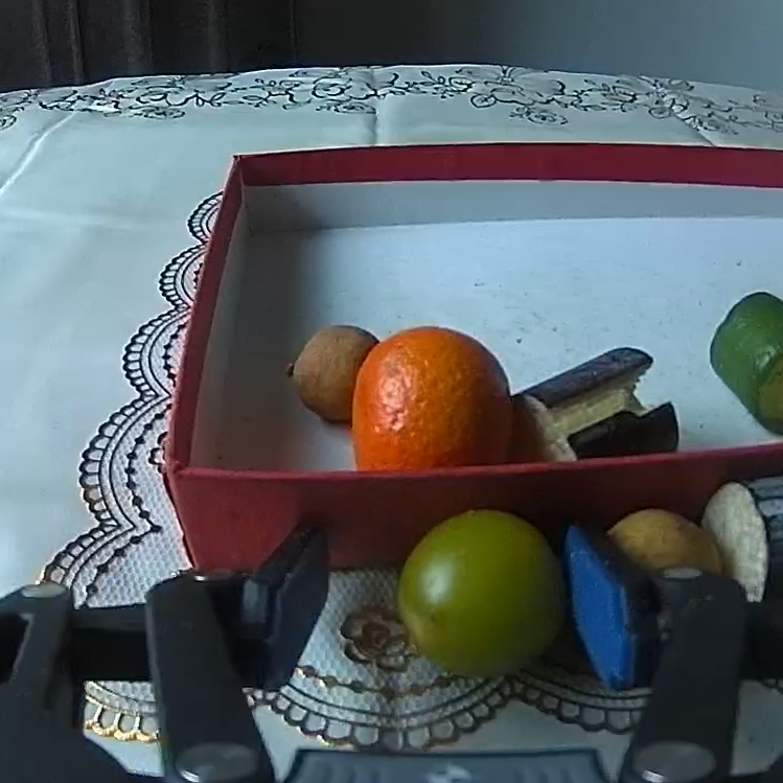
**Question:** In a frame centered on the tan round fruit at <659, 540> with image x pointing right, is the x coordinate of the small brown round fruit at <327, 366> positive or negative?
**Answer:** negative

**Question:** If you read the photo like a line of English text, does the tan round fruit at <659, 540> come before or after the middle?
**Answer:** after

**Question:** Reading the image from its left edge, does the round green fruit at <484, 602> come later than the small brown round fruit at <327, 366>?
**Answer:** yes

**Question:** A scan reads the image's pixels row by row starting from the bottom. Which does it reach first, the tan round fruit at <659, 540> or the small brown round fruit at <327, 366>?
**Answer:** the tan round fruit

**Question:** If a gradient fades the image to black at its bottom edge, which of the small brown round fruit at <327, 366> or the round green fruit at <484, 602> would be dimmed more?
**Answer:** the round green fruit

